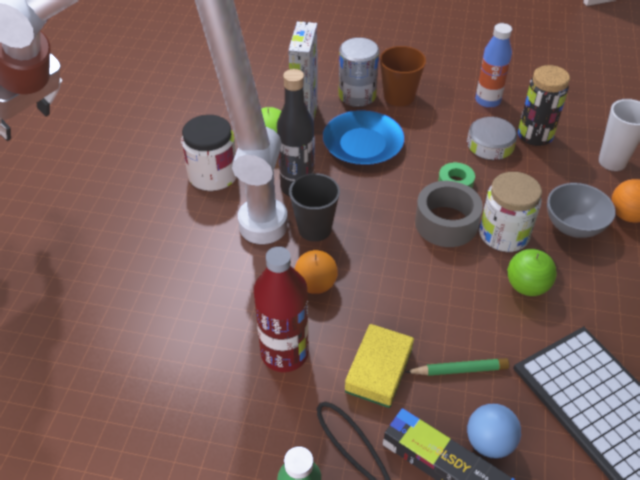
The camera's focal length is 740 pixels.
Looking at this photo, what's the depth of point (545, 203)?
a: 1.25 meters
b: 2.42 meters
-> a
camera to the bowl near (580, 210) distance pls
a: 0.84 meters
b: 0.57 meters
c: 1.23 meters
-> c
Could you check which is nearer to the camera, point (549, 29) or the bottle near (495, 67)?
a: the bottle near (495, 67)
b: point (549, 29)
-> a
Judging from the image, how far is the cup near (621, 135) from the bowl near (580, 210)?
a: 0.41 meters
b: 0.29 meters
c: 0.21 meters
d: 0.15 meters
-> d
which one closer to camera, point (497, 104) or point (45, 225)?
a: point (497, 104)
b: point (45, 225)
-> b
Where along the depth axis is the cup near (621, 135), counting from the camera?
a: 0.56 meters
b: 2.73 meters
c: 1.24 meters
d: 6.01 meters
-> c
